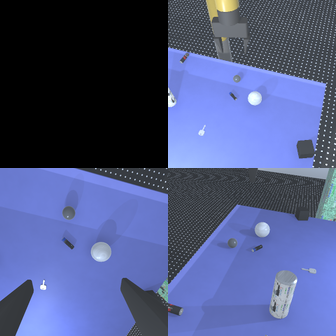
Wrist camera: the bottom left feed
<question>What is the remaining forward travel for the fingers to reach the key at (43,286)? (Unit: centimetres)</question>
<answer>Around 27.5 centimetres</answer>
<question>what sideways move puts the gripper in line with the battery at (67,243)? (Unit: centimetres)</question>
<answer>2.7 centimetres to the left</answer>
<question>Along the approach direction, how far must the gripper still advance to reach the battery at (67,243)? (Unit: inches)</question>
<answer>Around 10.2 inches</answer>
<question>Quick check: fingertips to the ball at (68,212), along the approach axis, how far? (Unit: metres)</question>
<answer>Around 0.230 metres</answer>
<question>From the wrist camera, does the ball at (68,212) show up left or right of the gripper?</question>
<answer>Left</answer>
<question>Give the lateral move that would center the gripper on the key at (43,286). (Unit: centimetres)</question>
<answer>13.7 centimetres to the left</answer>
